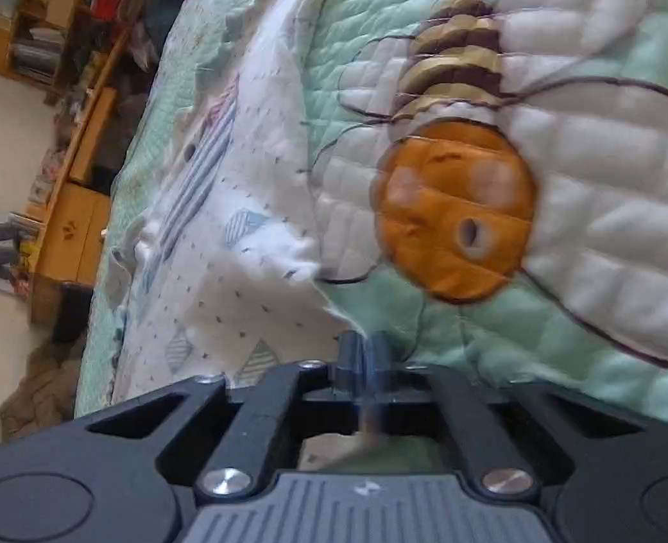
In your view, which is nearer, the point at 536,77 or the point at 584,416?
the point at 584,416

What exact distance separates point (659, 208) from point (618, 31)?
4.8 centimetres

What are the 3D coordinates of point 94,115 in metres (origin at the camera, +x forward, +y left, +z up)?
(1.901, 1.102, 0.676)

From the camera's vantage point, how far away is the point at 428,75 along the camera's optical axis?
15.2 centimetres

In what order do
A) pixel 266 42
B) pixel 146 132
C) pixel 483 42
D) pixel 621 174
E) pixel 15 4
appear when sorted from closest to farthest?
pixel 621 174, pixel 483 42, pixel 266 42, pixel 146 132, pixel 15 4

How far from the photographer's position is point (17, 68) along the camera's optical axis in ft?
7.176

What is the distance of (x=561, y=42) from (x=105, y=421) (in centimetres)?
13.5

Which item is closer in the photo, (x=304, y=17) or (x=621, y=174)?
(x=621, y=174)

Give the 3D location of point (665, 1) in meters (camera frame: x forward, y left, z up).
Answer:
(0.079, -0.077, 0.062)

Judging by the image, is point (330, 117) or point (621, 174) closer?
point (621, 174)

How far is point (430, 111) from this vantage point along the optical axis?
0.484 ft

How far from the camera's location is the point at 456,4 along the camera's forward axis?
5.82 inches

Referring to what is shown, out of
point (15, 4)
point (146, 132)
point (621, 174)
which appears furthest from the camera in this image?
point (15, 4)

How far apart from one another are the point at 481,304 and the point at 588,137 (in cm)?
4.9

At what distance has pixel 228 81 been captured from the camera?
1.377 ft

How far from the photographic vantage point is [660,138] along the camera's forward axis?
0.081 metres

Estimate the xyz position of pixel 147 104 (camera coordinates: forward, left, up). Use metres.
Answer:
(1.253, 0.545, 0.467)

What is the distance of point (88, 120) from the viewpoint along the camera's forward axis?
1.869 metres

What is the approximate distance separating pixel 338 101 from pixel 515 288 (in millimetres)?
134

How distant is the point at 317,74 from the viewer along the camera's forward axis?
24.0 cm

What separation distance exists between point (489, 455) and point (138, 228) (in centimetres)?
58.4

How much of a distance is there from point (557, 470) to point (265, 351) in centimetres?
15.3

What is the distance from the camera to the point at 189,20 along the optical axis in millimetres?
1196
